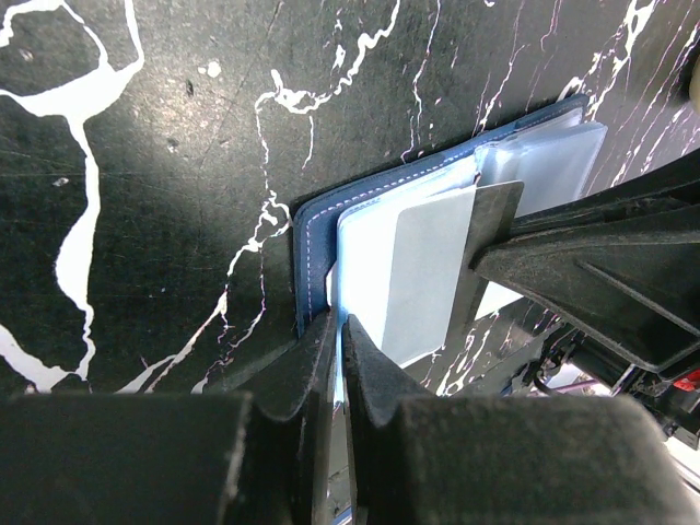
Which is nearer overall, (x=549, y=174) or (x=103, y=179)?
(x=103, y=179)

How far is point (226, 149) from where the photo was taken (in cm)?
9.4

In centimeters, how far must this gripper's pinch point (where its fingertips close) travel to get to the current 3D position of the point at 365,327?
1.5

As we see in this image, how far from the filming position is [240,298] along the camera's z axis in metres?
0.12

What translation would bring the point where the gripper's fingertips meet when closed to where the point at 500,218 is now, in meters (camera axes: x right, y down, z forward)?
(0.063, -0.037, 0.016)

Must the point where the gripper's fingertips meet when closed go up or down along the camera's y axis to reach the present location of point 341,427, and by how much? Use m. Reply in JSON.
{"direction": "down", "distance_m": 0.061}

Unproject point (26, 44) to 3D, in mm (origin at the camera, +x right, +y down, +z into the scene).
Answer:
(-48, -33, 64)

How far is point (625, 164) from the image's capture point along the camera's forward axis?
0.954ft

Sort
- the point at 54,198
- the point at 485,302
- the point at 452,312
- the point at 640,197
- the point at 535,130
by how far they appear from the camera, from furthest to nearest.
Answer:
1. the point at 485,302
2. the point at 452,312
3. the point at 535,130
4. the point at 640,197
5. the point at 54,198

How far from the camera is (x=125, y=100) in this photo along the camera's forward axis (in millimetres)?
76

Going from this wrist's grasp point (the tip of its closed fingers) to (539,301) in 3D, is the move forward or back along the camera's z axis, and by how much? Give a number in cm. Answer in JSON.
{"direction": "forward", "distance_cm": 1.9}

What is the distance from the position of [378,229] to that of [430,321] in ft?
0.22

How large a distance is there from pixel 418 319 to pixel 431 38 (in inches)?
4.12

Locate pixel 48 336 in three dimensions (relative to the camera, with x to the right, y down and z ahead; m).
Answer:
(-0.062, 0.015, 0.090)

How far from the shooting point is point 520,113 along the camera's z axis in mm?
166

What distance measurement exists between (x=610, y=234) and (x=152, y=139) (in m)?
0.14

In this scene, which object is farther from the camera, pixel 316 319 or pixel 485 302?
pixel 485 302

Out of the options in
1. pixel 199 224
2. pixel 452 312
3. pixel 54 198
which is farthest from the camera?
pixel 452 312

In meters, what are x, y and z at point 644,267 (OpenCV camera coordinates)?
(0.104, 0.001, 0.145)

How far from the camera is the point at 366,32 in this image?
0.334 feet

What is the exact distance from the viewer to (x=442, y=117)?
0.14 m

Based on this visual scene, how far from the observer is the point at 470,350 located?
0.28m

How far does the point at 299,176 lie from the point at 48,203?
0.06 meters

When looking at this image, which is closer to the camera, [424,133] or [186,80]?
[186,80]

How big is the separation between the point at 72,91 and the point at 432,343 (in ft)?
0.55

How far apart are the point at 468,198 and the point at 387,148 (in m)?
0.04

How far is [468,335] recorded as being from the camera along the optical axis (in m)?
0.26
